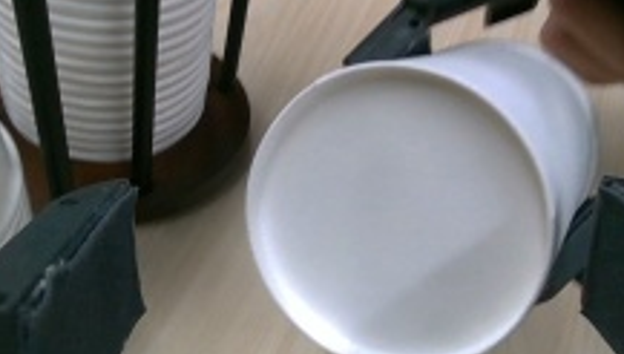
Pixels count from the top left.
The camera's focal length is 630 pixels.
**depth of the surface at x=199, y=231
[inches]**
around 8.8 in

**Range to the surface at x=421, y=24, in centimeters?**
around 16.6 cm

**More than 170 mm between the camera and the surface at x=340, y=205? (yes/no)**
no

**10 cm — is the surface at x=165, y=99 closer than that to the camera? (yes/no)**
no

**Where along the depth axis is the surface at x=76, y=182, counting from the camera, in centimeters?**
around 21.4 cm

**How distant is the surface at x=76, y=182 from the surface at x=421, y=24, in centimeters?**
around 12.7 cm

